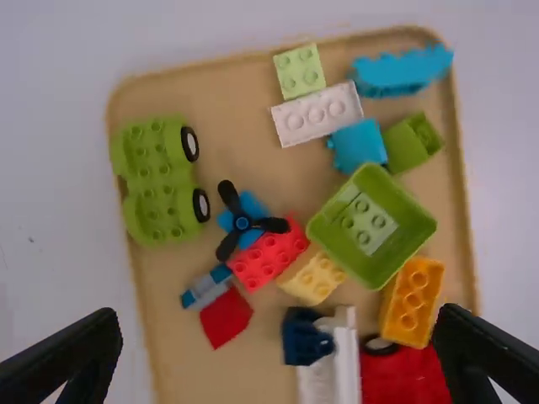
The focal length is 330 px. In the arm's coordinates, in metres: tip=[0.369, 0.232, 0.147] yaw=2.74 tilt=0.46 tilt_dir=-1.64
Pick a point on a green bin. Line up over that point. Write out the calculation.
Green bin: pixel (343, 253)
Spot straight below the gripper: (311, 245)
Gap right in the picture ≈ 0.023 m
Gap up in the picture ≈ -0.003 m
Picture right, in the arm's axes = (cos(yaw), sin(yaw)) = (cos(2.74), sin(2.74)) = (-0.920, 0.391)
Picture up, in the arm's axes = (-sin(yaw), cos(yaw)) = (-0.391, -0.920)
Move = gap right · picture right + gap up · picture up = 0.023 · (-0.920, 0.391) + (-0.003) · (-0.391, -0.920) = (-0.020, 0.012) m
Target = tip + move = (0.369, 0.232) + (-0.020, 0.012) = (0.349, 0.244) m
Distance to move = √((-0.020)² + 0.012²) = 0.023 m
Lined up already (within 0.02 m)? 0.023 ≥ 0.02, so no
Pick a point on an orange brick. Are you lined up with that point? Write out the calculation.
Orange brick: pixel (412, 300)
Spot straight below the gripper: (311, 245)
Gap right in the picture ≈ 0.074 m
Gap up in the picture ≈ -0.041 m
Picture right, in the arm's axes = (cos(yaw), sin(yaw)) = (cos(2.74), sin(2.74)) = (-0.920, 0.391)
Picture up, in the arm's axes = (-sin(yaw), cos(yaw)) = (-0.391, -0.920)
Move = gap right · picture right + gap up · picture up = 0.074 · (-0.920, 0.391) + (-0.041) · (-0.391, -0.920) = (-0.052, 0.067) m
Target = tip + move = (0.369, 0.232) + (-0.052, 0.067) = (0.317, 0.299) m
Distance to move = √((-0.052)² + 0.067²) = 0.085 m
Lined up (within 0.02 m)? 0.085 ≥ 0.02, so no
